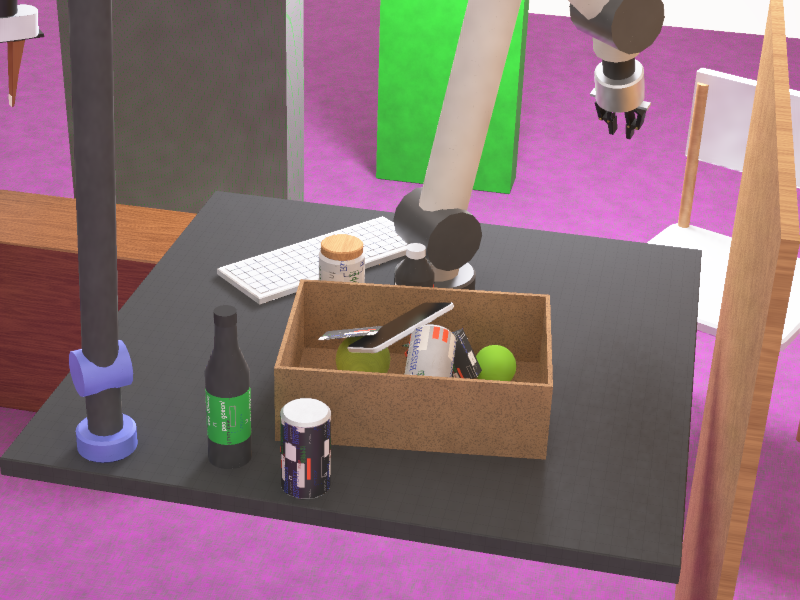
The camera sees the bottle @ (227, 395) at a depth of 1.87 meters.
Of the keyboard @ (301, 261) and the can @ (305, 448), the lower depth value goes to the can.
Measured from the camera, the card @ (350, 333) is 2.07 meters away.
